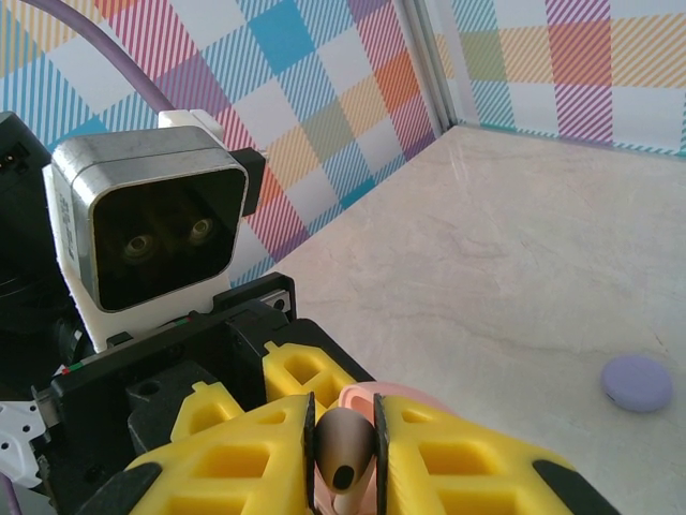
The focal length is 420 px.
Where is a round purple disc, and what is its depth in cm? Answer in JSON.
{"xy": [637, 383], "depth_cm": 35.1}
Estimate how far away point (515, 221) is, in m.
0.57
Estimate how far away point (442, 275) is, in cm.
56.0
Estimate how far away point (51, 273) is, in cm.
19.0
